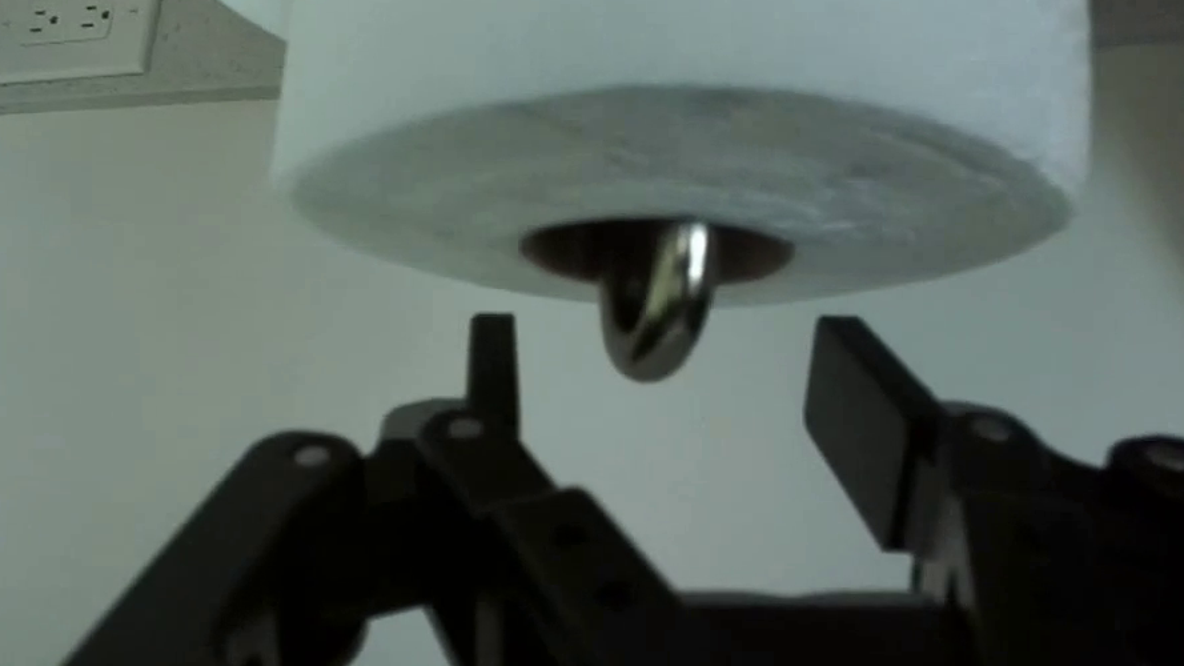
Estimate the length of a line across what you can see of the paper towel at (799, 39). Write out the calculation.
True size ≈ 11.1 cm
Endpoints: (289, 39), (1087, 39)
Apparent size = 1087 - 289 = 798 px
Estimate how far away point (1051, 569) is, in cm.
9.1
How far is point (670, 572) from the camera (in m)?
0.460
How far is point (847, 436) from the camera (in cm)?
14.9
